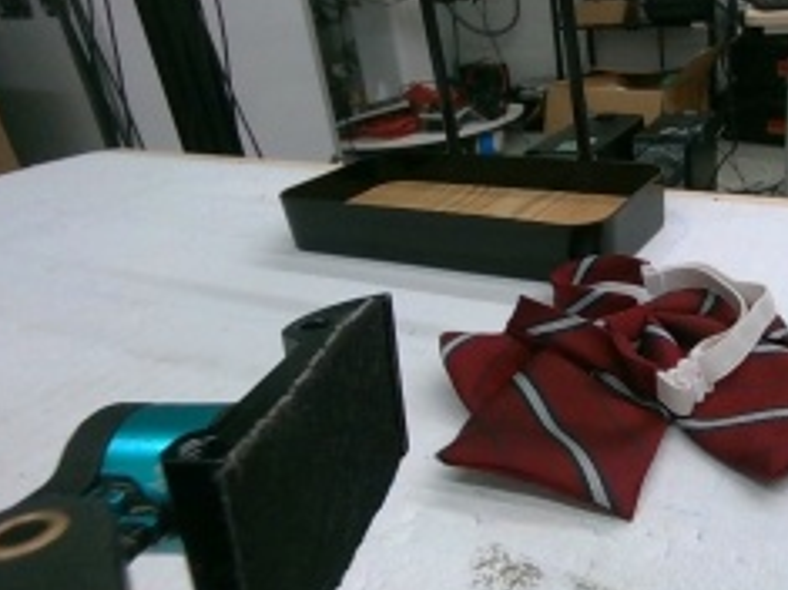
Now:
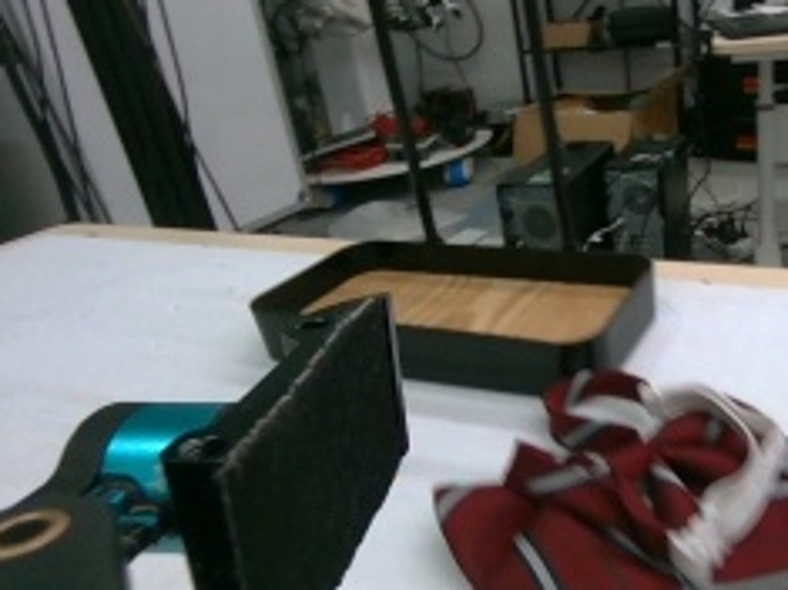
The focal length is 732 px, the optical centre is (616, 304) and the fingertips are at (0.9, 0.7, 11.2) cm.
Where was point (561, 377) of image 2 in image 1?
[569, 260]
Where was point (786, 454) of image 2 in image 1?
[775, 322]
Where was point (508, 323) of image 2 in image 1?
[522, 222]
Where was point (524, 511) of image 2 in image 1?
[523, 353]
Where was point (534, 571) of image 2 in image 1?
[528, 399]
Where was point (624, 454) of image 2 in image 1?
[621, 315]
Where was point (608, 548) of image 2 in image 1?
[599, 386]
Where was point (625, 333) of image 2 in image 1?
[635, 232]
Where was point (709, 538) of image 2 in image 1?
[693, 375]
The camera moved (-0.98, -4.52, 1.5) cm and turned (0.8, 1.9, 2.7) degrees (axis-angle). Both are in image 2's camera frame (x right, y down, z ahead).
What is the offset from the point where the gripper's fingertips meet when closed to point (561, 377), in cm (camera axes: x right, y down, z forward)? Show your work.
In image 1: (569, 260)
Lens distortion: small
Without the rotation = (569, 260) rotated by (-0.8, -1.9, -2.7) degrees = (543, 273)
Shift in y = 273 − 377 = -104 px
Pixels from centre = 273 − 304 = -31 px
Depth = (focal length × move down − pixels from centre × move ahead) ÷ shift = (732 × (-4.52) − (-31) × 1.5) ÷ (-104) = (-3308.64 − (-46.5)) ÷ (-104) = -3262.14 ÷ (-104) = 31.4 cm
Right of the camera = (x − centre x) × depth ÷ focal length = (561 − 616) × 31.4 ÷ 732 = -2.4 cm
Down from the camera = (y − centre y) × depth ÷ focal length = (377 − 304) × 31.4 ÷ 732 = 3.1 cm
Offset = (right, down, depth) − fingertips = (-2.4, 3.1, 31.4) − (0.9, 0.7, 11.2) = (-3.3, 2.4, 20.2) cm
Between the fingers? no
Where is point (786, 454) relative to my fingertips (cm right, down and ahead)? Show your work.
In image 1: (775, 322)
Lens distortion: small
Without the rotation = (775, 322) rotated by (-0.8, -1.9, -2.7) degrees = (751, 325)
Shift in y = 325 − 454 = -129 px
Pixels from centre = 325 − 304 = 21 px
Depth = (focal length × move down − pixels from centre × move ahead) ÷ shift = (732 × (-4.52) − 21 × 1.5) ÷ (-129) = (-3308.64 − 31.5) ÷ (-129) = -3340.14 ÷ (-129) = 25.9 cm
Right of the camera = (x − centre x) × depth ÷ focal length = (786 − 616) × 25.9 ÷ 732 = 6.0 cm
Down from the camera = (y − centre y) × depth ÷ focal length = (454 − 304) × 25.9 ÷ 732 = 5.3 cm
Offset = (right, down, depth) − fingertips = (6.0, 5.3, 25.9) − (0.9, 0.7, 11.2) = (5.1, 4.6, 14.7) cm
Between the fingers? no
